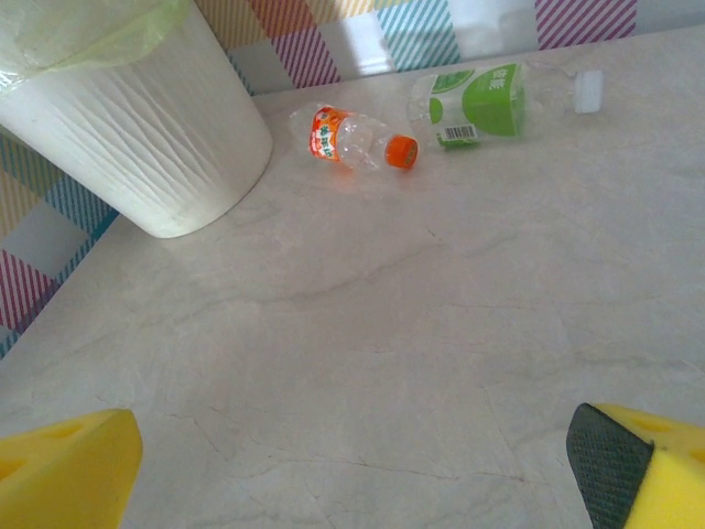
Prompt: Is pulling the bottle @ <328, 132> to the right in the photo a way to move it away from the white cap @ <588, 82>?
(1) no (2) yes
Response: (1) no

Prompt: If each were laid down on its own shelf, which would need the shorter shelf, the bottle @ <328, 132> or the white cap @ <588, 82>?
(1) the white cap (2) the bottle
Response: (1) the white cap

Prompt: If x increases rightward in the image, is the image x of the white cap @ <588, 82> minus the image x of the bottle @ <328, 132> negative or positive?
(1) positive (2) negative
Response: (1) positive

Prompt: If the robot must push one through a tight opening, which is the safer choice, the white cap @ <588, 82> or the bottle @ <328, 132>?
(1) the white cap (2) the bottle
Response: (1) the white cap

